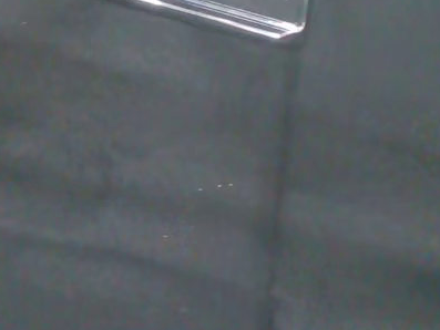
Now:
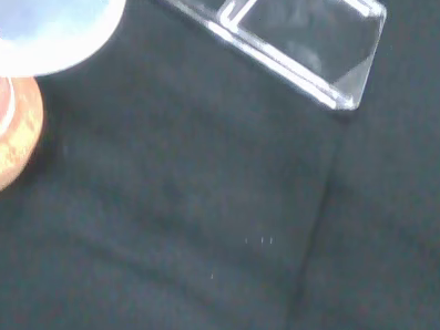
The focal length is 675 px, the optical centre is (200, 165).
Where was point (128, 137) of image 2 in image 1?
[41, 118]
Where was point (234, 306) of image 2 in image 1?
[200, 263]
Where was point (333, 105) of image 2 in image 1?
[276, 36]
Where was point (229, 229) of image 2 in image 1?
[179, 185]
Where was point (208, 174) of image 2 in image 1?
[143, 134]
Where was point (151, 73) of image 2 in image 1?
[57, 50]
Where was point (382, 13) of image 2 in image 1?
out of view
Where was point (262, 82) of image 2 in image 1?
[187, 31]
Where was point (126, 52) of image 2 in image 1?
[26, 37]
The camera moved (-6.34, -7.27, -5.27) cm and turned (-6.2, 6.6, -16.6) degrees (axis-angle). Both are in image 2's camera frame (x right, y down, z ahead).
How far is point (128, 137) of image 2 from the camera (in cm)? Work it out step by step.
Match in image 1: (41, 118)
Lens distortion: small
Without the rotation = (41, 118) rotated by (6.2, -6.6, 16.6) degrees = (-14, -16)
Shift in y = -16 - 137 = -153 px
Pixels from centre = -16 - 165 = -181 px
Depth = (focal length × move down - pixels from centre × move ahead) / shift = (675 × (-7.27) - (-181) × (-5.27)) / (-153) = (-4907.25 - 953.87) / (-153) = -5861.12 / (-153) = 38.3 cm
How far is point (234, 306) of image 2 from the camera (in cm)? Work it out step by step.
Match in image 1: (200, 263)
Lens distortion: small
Without the rotation = (200, 263) rotated by (6.2, -6.6, 16.6) degrees = (106, 175)
Shift in y = 175 - 306 = -131 px
Pixels from centre = 175 - 165 = 10 px
Depth = (focal length × move down - pixels from centre × move ahead) / shift = (675 × (-7.27) - 10 × (-5.27)) / (-131) = (-4907.25 - (-52.7)) / (-131) = -4854.55 / (-131) = 37.1 cm
